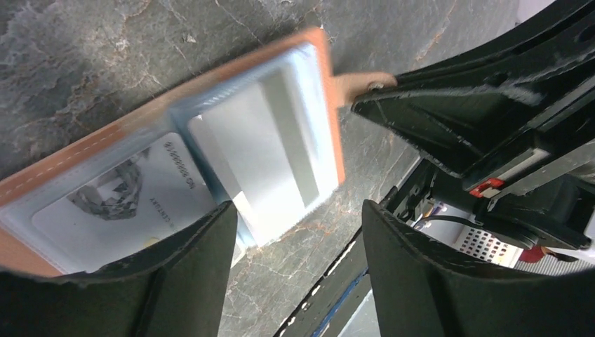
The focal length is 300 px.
Along the viewing direction, how far away is the spot at (55, 255)? Answer: Approx. 10.4 centimeters
Along the viewing direction, how far away is the spot at (392, 206)? Answer: Approx. 32.9 centimeters
Along the viewing direction, how far away is the spot at (295, 250)? Answer: Approx. 23.0 centimeters
Along the viewing direction, how far away is the spot at (279, 285)? Answer: Approx. 23.2 centimeters
